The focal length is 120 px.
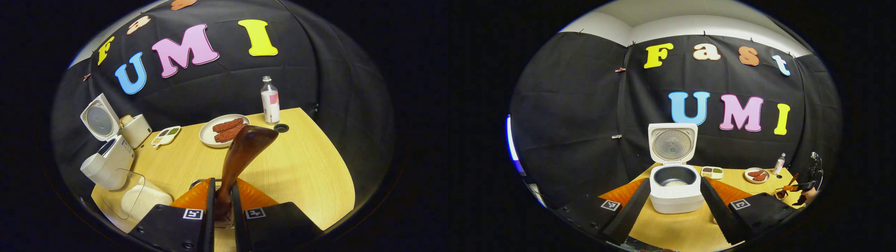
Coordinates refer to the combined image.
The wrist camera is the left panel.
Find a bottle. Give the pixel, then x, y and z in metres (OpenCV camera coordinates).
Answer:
(270, 102), at (0.148, -0.086, 0.342)

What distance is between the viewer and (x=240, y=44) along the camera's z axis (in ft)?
1.386

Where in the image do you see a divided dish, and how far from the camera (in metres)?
(166, 134), 0.561 metres

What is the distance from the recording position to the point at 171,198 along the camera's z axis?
22.4 cm

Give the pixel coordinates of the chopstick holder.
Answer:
(194, 184)

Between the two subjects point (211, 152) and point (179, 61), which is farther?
point (179, 61)

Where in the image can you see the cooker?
[108,165]

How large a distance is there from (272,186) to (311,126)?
26.6 cm

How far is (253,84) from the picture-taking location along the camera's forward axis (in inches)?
21.04

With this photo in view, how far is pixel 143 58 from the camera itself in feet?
1.551

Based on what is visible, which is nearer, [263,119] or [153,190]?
[153,190]

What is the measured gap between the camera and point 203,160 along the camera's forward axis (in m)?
0.333

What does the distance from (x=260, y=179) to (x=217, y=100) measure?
19.64 inches

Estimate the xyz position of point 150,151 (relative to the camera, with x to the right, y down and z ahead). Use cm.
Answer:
(-37.1, 14.2, 48.3)

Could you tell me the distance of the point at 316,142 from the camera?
0.245m

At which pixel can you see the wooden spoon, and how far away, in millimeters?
[243,147], 89 millimeters

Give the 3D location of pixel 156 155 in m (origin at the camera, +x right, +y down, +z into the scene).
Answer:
(-0.302, 0.147, 0.434)

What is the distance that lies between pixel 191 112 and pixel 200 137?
309 millimetres

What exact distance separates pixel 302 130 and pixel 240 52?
472 mm

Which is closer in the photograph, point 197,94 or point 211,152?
point 211,152

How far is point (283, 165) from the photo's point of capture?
232 millimetres

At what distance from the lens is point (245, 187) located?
10.8 centimetres
